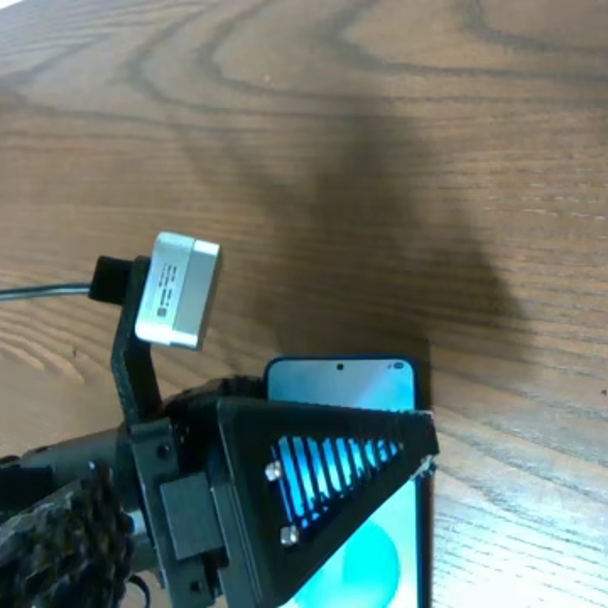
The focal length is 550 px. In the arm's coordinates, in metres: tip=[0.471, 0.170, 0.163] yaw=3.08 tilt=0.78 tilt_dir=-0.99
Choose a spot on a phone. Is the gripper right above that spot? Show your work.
Phone: pixel (372, 576)
Going straight down, the gripper lands at: (575, 440)
Gap right in the image ≈ -0.089 m
Gap up in the image ≈ -0.065 m
Image right, in the arm's axes = (cos(yaw), sin(yaw)) = (cos(3.08), sin(3.08)) = (-0.998, 0.062)
Image up, in the arm's axes = (-sin(yaw), cos(yaw)) = (-0.062, -0.998)
Move = gap right × image right + gap up × image up = -0.089 × (-0.998, 0.062) + (-0.065) × (-0.062, -0.998) = (0.093, 0.059) m
New position = tip + move = (0.471, 0.170) + (0.093, 0.059) = (0.564, 0.229) m
Distance to move = √(0.093² + 0.059²) = 0.110 m
Lined up (within 0.02 m)? 0.110 ≥ 0.02, so no
